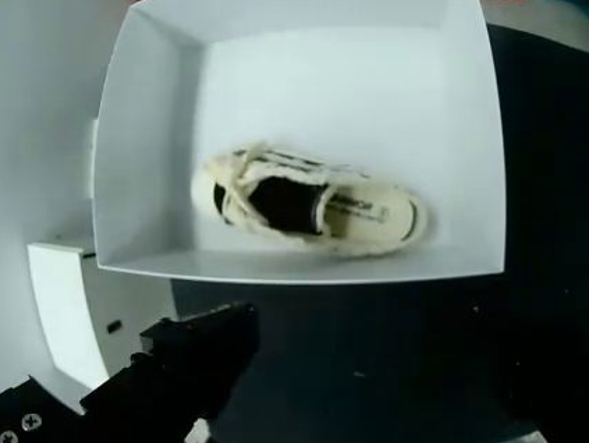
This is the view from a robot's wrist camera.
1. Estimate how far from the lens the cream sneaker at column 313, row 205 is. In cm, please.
27.1 centimetres or so.
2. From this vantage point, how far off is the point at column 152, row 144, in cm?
Somewhere near 34.3 centimetres.
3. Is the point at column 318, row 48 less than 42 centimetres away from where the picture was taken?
yep
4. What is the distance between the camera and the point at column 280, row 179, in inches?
Estimated at 11.6 inches.
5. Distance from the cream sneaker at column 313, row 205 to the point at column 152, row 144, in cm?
23.3 centimetres or so.
